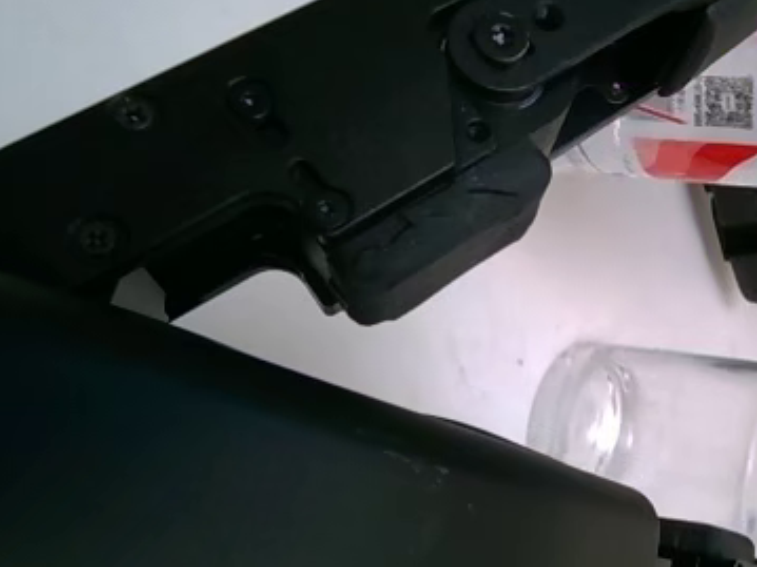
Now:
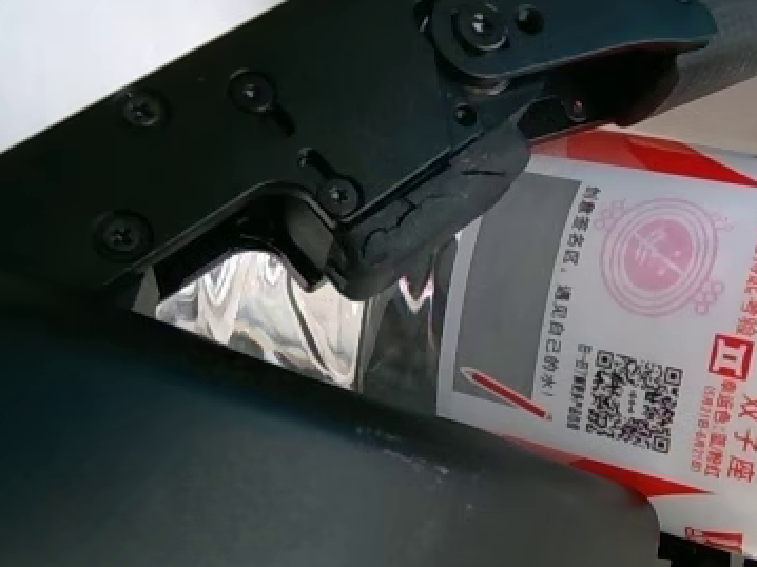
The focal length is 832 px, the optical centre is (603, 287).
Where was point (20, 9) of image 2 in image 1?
hidden
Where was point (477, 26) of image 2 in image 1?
moved
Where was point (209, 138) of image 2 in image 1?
on the gripper
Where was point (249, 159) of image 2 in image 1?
on the gripper
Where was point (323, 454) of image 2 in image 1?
on the gripper
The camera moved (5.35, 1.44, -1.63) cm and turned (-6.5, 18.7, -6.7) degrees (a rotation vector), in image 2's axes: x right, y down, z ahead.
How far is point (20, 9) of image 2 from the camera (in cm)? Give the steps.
In image 1: hidden, so can't triangulate
Estimated depth ≈ 22.6 cm
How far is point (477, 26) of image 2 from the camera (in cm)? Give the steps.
In image 1: it moved, so can't triangulate
Estimated depth ≈ 8.1 cm
